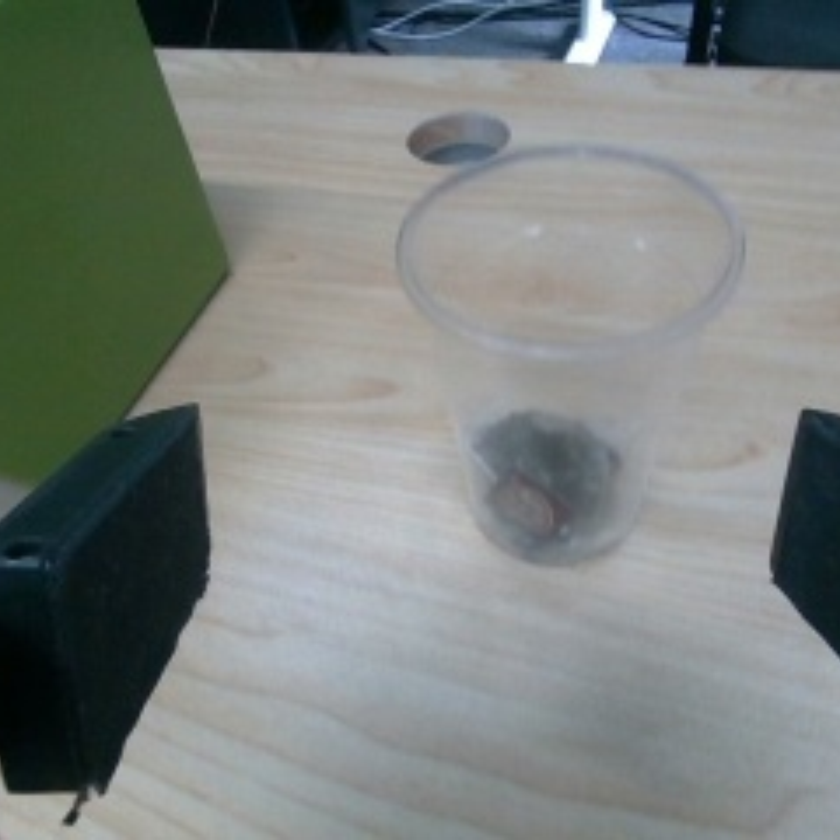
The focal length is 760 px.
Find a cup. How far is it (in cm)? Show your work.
Pixel: (572, 243)
Endpoints: (539, 148), (644, 493)
Size in the image = √((644 − 539)² + (493 − 148)²) = 361 px
Physical size ≈ 8.9 cm
Depth = focal length × physical size / size in the image = 760 × 8.9 / 361 = 18.7 cm
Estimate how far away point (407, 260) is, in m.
0.162
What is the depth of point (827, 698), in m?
0.182
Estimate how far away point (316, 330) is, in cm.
28.9
